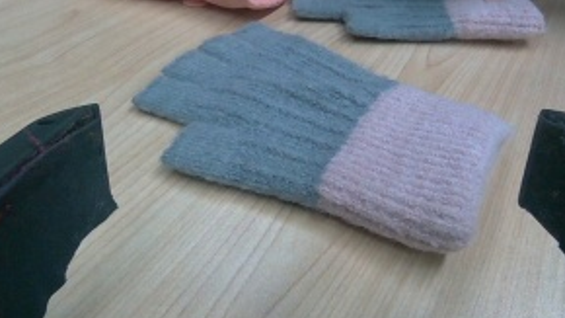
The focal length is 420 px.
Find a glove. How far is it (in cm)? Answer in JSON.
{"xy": [306, 131], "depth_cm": 17.6}
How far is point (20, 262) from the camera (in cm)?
6.5
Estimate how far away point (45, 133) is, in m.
0.077
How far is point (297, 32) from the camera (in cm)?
27.1
